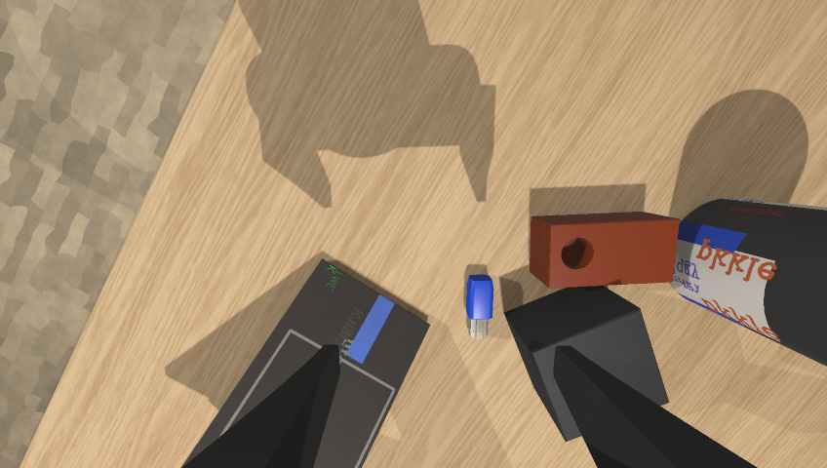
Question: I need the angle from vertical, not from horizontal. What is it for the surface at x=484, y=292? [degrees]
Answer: 88 degrees

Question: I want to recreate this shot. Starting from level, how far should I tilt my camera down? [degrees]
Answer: 79 degrees

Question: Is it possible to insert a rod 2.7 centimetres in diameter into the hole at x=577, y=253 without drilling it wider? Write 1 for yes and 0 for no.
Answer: 0

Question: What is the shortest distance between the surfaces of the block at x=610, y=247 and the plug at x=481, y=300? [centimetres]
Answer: 2.8 centimetres

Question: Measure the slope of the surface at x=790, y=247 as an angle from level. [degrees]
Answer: 90 degrees

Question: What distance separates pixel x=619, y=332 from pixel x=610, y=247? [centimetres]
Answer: 4.7 centimetres

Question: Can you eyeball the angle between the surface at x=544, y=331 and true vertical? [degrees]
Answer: 0 degrees

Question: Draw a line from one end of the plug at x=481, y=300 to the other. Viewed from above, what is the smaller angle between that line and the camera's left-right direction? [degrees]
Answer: 90 degrees

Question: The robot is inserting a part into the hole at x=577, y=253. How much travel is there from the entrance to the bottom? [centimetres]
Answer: 1.7 centimetres

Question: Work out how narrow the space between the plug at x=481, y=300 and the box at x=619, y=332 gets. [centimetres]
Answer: 1.1 centimetres

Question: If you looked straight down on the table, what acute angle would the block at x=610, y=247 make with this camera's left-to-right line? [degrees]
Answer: 2 degrees

